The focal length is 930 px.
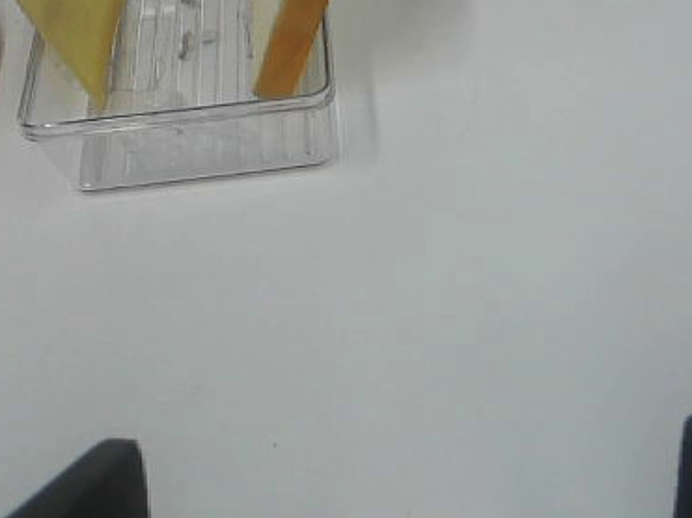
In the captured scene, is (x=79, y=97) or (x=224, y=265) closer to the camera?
(x=224, y=265)

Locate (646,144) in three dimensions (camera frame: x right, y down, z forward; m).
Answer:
(0.136, -0.052, 0.418)

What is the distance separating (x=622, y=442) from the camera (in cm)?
34.2

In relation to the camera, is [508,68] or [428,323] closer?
[428,323]

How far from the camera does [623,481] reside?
1.093 ft

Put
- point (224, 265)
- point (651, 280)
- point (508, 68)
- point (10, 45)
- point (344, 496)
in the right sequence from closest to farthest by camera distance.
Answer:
point (344, 496) < point (651, 280) < point (224, 265) < point (508, 68) < point (10, 45)

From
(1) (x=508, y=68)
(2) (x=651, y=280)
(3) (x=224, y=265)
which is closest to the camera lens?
(2) (x=651, y=280)

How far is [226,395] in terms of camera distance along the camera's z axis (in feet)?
1.218

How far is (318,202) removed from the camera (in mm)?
420

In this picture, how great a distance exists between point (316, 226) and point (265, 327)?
0.054 metres

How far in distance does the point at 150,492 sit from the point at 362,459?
0.080 meters

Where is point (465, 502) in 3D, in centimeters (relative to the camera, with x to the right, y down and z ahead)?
(4.3, 8.8, 33.6)

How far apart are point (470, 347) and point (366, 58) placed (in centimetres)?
17.2

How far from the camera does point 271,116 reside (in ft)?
1.316

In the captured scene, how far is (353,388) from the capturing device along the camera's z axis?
0.366m

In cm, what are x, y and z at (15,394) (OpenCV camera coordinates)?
(-13.1, 5.4, 38.3)

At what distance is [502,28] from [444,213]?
0.120 metres

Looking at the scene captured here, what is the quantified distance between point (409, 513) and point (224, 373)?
9.4cm

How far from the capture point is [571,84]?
1.452 ft

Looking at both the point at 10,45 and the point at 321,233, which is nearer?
the point at 321,233

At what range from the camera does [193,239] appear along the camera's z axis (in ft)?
1.365

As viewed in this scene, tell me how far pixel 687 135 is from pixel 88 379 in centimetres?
28.1

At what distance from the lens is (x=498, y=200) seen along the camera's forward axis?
410mm
